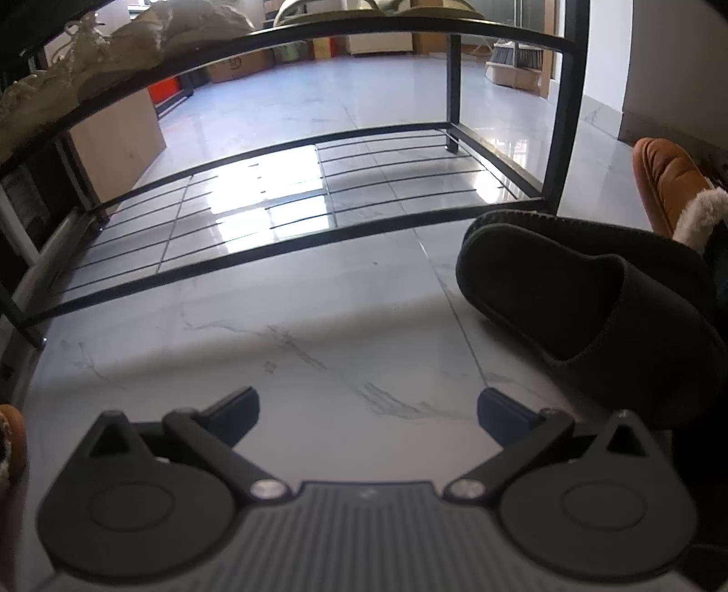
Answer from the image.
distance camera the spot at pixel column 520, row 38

About 225 millimeters from the camera.

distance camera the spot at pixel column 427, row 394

About 278 millimeters from the camera.

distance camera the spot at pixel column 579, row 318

About 246 millimeters from the camera.

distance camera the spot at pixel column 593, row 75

About 700 millimeters from the camera.

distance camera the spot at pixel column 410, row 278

About 371 millimeters from the camera.

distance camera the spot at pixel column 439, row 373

About 290 millimeters from the camera.

